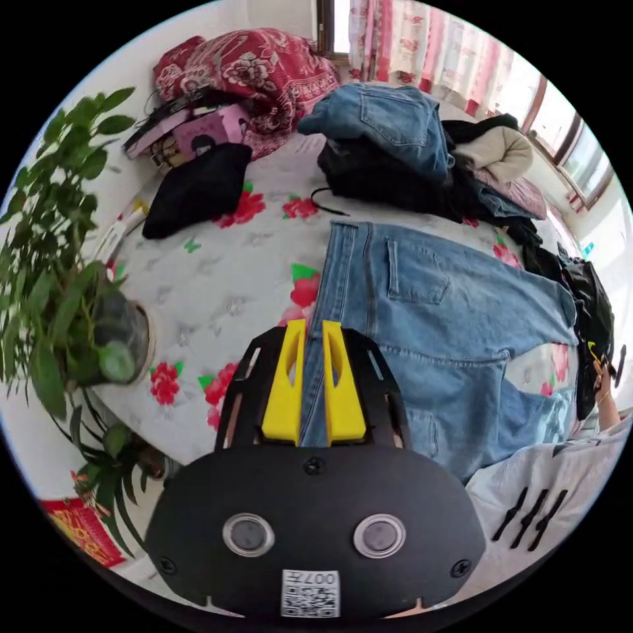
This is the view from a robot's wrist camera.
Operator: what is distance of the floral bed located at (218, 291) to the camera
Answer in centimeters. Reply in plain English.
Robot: From where the picture was taken, the floral bed located at (218, 291) is about 31.6 cm away.
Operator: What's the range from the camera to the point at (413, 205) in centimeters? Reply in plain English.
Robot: Looking through the camera, the point at (413, 205) is about 35.1 cm away.
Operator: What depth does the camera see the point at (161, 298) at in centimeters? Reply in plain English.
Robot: The estimated depth of the point at (161, 298) from the camera is 31.6 cm.
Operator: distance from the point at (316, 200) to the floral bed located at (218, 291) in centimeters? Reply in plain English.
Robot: The straight-line distance between the point at (316, 200) and the floral bed located at (218, 291) is 29.9 cm.
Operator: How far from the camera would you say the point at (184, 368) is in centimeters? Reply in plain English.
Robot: In this image, the depth of the point at (184, 368) is roughly 27.6 cm.
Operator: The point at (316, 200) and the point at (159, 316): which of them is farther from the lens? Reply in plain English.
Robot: In terms of distance to the camera, between the point at (316, 200) and the point at (159, 316) the larger belongs to the point at (316, 200).
